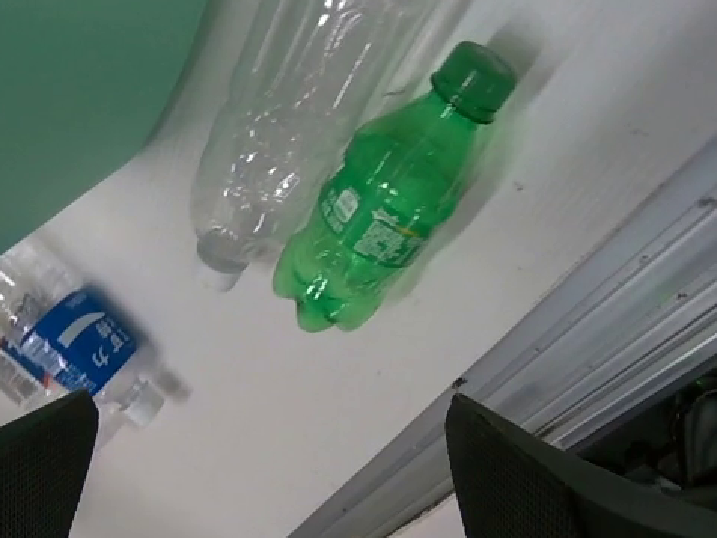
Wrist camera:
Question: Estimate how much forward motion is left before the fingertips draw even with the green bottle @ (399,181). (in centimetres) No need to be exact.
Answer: 13 centimetres.

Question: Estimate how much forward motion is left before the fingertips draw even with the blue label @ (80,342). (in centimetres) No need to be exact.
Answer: 19 centimetres.

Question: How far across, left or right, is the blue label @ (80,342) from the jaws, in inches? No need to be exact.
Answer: Left 6 inches.

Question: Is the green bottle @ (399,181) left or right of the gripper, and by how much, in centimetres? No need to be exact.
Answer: Right 5 centimetres.

